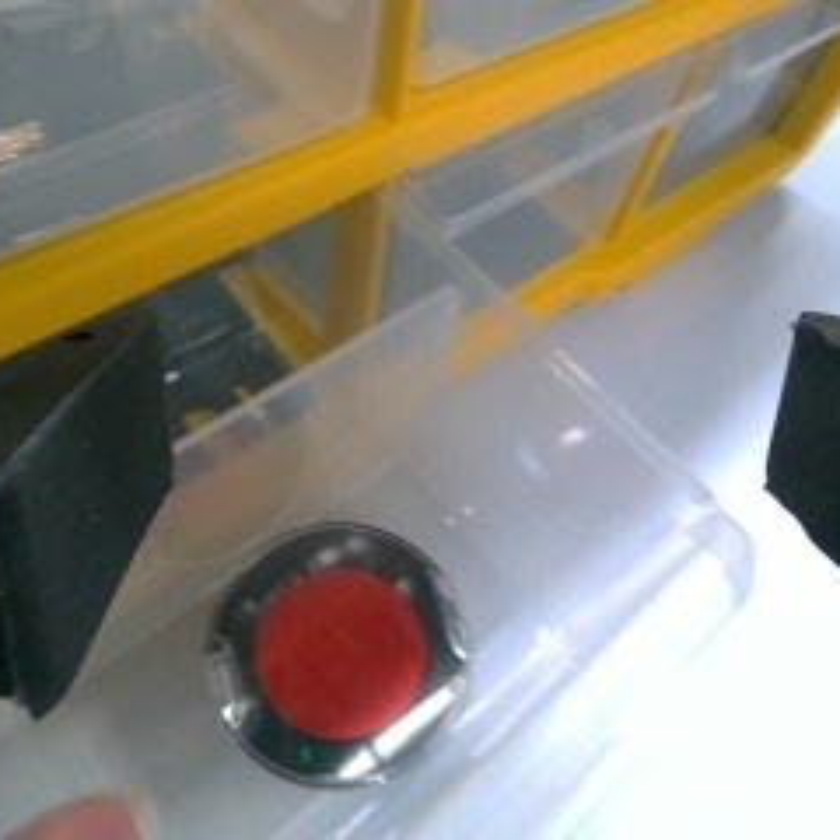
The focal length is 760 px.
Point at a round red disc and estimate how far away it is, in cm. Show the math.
Pixel: (337, 645)
Opposite edges: (280, 594), (399, 712)
Size in pixels = √((399 - 280)² + (712 - 594)²) = 168 px
Real size ≈ 3.8 cm
Distance = focal length × real size / size in pixels = 760 × 3.8 / 168 = 17.2 cm
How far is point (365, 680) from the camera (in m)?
0.169
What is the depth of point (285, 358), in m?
0.246
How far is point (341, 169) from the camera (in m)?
0.142
